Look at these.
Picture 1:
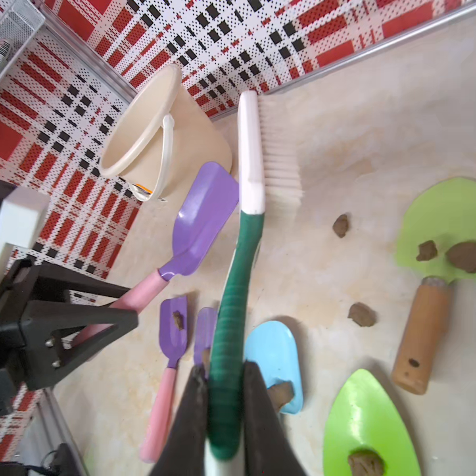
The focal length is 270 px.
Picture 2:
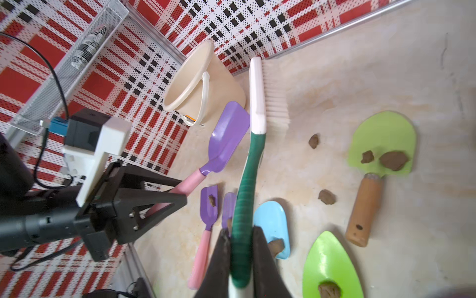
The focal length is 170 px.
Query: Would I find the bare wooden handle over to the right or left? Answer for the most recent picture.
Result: right
